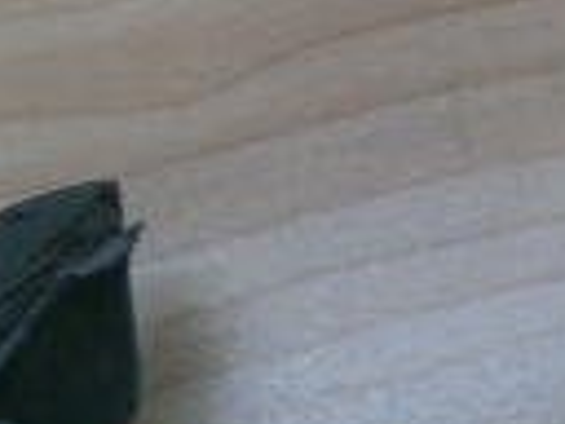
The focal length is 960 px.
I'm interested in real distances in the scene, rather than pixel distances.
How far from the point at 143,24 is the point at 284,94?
0.022 m

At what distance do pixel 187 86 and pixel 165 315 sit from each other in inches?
1.17

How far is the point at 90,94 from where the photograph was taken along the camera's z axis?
124 mm

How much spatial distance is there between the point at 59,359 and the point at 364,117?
0.172 feet

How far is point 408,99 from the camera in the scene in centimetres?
11.8

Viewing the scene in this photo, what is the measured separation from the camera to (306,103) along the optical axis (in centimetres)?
12.0

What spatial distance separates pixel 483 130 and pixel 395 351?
29mm

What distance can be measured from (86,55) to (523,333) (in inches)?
2.58

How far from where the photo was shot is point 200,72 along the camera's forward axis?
0.405 feet

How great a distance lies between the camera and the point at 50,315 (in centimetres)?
7.8

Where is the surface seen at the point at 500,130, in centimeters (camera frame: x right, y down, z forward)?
(2.7, -1.0, 11.4)

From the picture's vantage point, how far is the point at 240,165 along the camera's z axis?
0.386 feet

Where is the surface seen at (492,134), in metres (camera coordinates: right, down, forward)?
(0.026, -0.009, 0.114)

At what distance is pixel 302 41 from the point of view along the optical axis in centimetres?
12.3

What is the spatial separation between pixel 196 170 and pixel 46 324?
0.044 m

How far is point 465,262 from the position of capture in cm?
10.8

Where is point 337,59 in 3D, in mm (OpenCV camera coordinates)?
(7, -19, 121)

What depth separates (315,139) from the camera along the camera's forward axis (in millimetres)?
118
